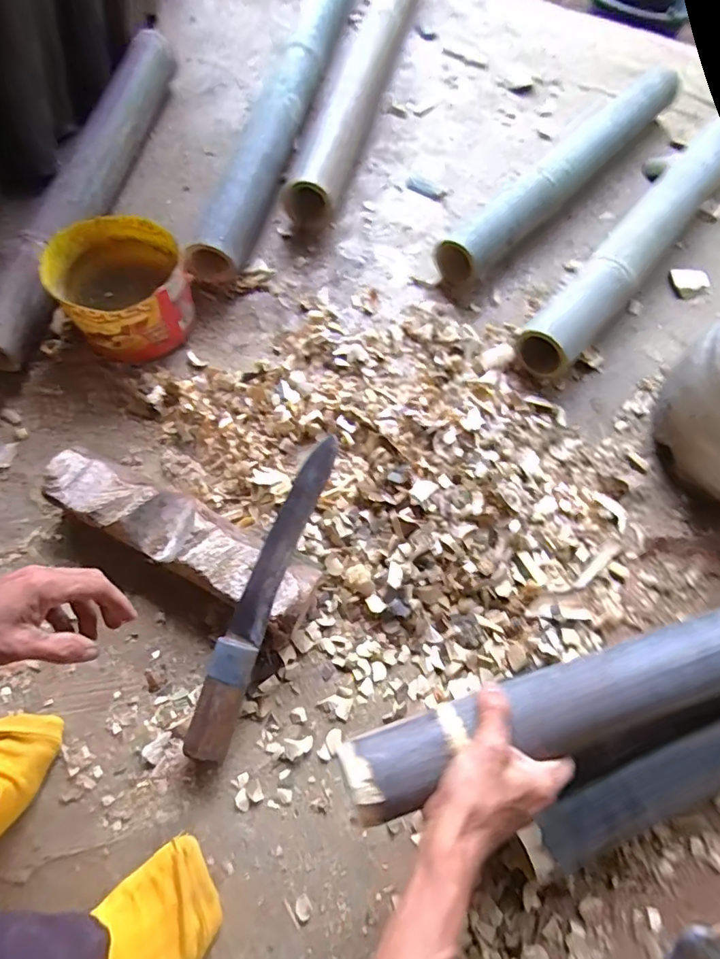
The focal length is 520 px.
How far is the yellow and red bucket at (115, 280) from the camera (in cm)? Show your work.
Opposite edges: (40, 280), (190, 280)
Actual span ≈ 19.6 cm
Span in pixels = 190 − 40 = 150 px
Distance = focal length × actual span ÷ span in pixels = 520 × 19.6 ÷ 150 = 67.9 cm
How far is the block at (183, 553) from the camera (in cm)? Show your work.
Opposite edges: (58, 454), (305, 612)
Actual span ≈ 31.8 cm
Span in pixels = √((305 − 58)² + (612 − 454)²) = 293 px
Distance = focal length × actual span ÷ span in pixels = 520 × 31.8 ÷ 293 = 56.4 cm
